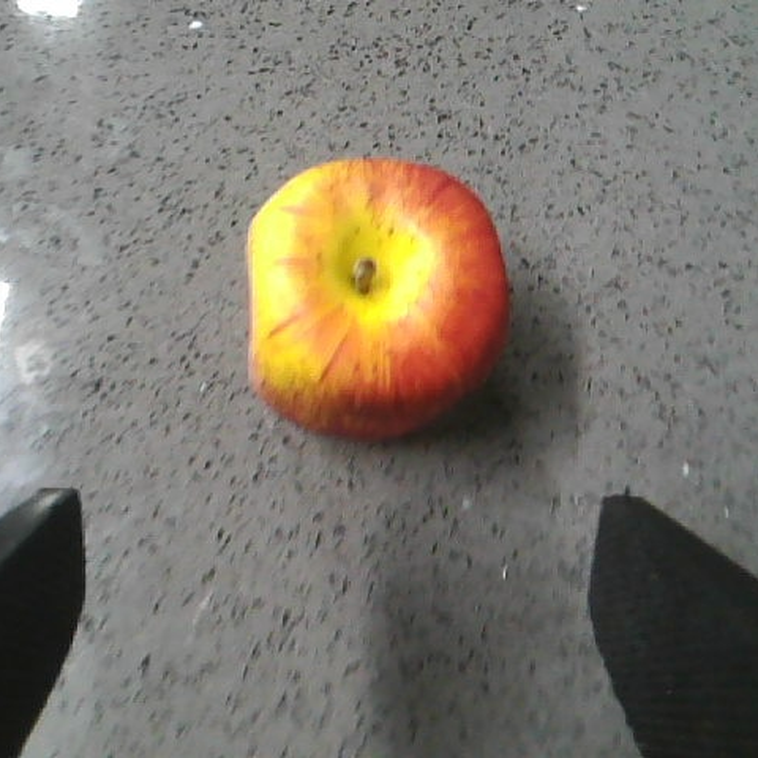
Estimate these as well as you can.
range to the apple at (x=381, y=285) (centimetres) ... 18.7
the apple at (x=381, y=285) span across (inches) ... 2.4
